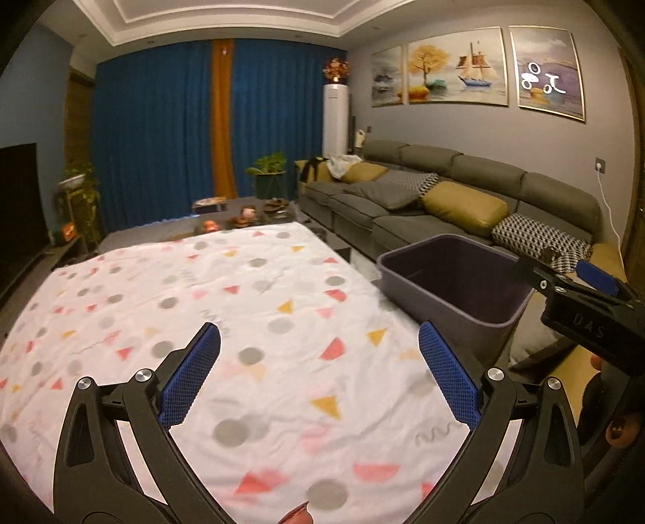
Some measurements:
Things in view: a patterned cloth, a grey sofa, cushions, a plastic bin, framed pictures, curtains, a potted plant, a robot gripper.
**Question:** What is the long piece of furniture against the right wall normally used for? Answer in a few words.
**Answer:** Sitting and relaxing

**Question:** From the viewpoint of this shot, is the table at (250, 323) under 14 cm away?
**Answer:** No

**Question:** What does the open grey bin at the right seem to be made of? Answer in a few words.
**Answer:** Smooth plastic

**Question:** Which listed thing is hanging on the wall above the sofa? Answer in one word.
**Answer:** Pictures

